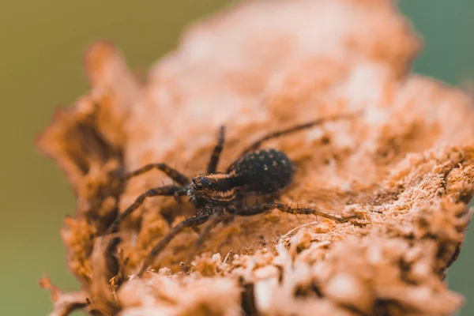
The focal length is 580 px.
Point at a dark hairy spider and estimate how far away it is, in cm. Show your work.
Location: (228, 188)
Edges: (107, 231), (359, 112)
Apparent size = sqrt((359 - 107)**2 + (231 - 112)**2) = 279 px
Actual size ~ 1.7 cm
Depth = focal length * actual size / apparent size = 580 * 1.7 / 279 = 3.5 cm
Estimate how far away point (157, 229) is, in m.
0.033
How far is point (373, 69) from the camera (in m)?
0.042
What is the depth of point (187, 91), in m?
0.044
